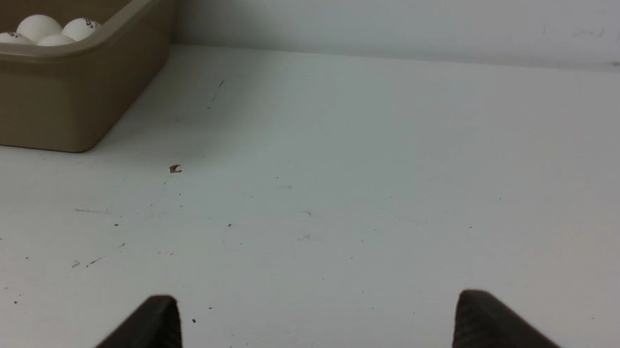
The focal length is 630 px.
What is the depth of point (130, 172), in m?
0.428
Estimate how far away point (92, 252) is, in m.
0.361
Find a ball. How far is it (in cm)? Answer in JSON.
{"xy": [39, 25], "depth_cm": 53.6}
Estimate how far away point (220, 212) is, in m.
0.391
